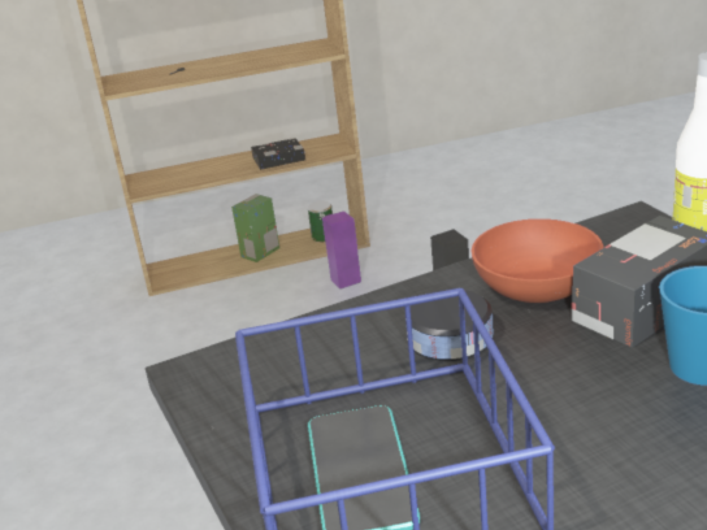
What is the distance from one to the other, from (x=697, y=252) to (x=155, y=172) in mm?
2124

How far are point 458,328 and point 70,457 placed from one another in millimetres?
1541

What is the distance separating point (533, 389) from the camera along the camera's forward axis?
2.884 feet

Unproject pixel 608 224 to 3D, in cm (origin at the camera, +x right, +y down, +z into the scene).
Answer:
(30.3, -4.9, 114.2)

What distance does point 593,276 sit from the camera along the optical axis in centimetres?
92.2

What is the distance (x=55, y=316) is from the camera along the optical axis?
9.156 ft

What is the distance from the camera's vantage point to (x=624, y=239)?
97.1 cm

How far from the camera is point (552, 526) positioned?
2.321ft

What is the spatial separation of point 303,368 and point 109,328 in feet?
6.32

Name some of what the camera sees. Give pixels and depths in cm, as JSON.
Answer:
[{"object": "box", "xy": [636, 276], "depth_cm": 90.7}, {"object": "can", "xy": [445, 326], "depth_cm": 92.2}]

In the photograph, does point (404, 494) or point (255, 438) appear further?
point (404, 494)

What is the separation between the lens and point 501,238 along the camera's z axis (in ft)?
3.50

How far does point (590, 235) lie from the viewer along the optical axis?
40.51 inches

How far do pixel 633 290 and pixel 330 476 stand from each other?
32.7 cm

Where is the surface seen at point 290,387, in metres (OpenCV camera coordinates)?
(-0.059, 0.116, 0.923)

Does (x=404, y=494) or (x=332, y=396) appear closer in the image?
(x=404, y=494)

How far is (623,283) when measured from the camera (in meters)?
0.90
